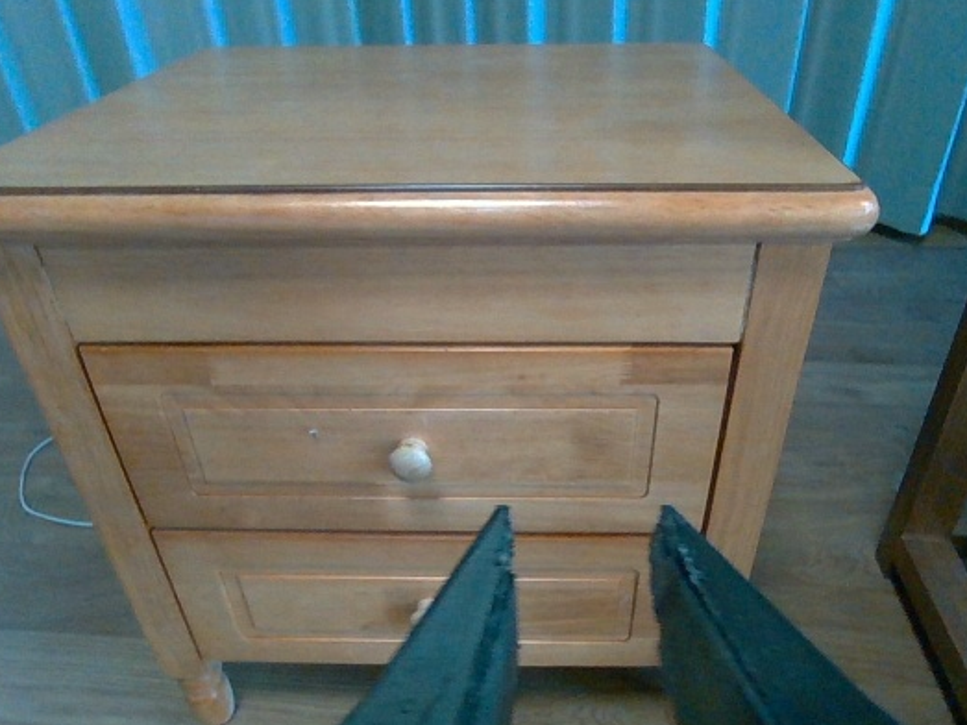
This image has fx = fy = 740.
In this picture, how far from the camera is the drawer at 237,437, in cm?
44.7
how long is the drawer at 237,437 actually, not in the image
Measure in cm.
36.7
